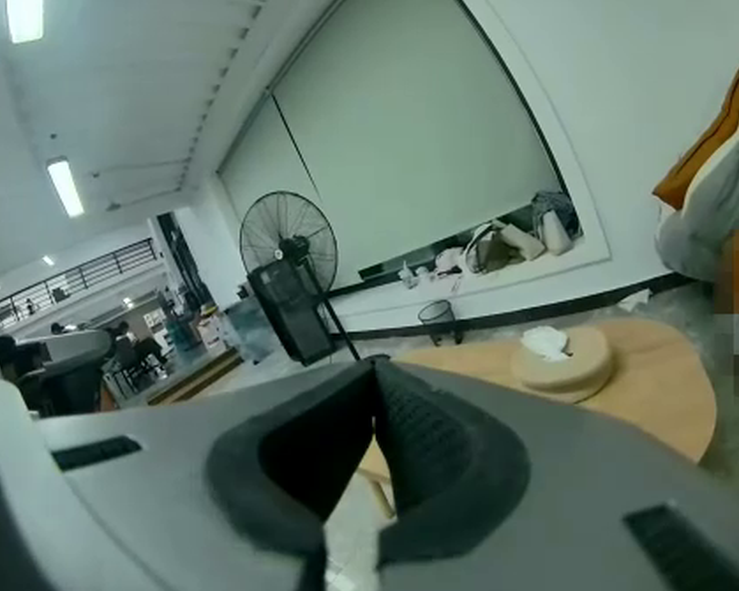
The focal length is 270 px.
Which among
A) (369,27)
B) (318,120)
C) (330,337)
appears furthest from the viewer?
(330,337)

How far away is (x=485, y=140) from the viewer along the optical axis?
1.283 m

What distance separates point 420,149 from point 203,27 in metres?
1.916

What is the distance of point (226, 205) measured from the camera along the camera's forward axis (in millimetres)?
3155

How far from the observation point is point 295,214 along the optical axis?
154.0 cm

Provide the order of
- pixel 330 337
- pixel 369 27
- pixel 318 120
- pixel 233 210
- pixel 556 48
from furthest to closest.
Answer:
pixel 233 210, pixel 330 337, pixel 318 120, pixel 369 27, pixel 556 48

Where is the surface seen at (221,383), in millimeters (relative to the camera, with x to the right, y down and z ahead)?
(-1836, 1168, 3154)

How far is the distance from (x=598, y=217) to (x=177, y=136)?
382.5 cm

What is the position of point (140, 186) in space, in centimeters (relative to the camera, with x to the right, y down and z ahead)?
(-314.4, -130.9, 274.2)

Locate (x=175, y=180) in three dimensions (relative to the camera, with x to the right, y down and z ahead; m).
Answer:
(-2.900, -1.551, 3.166)

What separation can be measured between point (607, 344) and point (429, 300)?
54.35 inches

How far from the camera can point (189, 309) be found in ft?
19.062

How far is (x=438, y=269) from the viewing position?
177.8 cm

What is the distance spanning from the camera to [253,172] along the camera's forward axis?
2.587 metres

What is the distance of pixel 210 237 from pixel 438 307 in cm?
357.3

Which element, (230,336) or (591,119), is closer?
(591,119)

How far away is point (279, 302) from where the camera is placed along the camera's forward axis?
241.8 centimetres

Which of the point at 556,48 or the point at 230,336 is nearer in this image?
the point at 556,48

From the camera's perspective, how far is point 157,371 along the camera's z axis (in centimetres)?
399.0

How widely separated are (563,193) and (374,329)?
173.8 cm

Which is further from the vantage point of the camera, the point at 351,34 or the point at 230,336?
the point at 230,336

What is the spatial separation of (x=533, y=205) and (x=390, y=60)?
4.204ft

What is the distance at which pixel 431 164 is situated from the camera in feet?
5.040
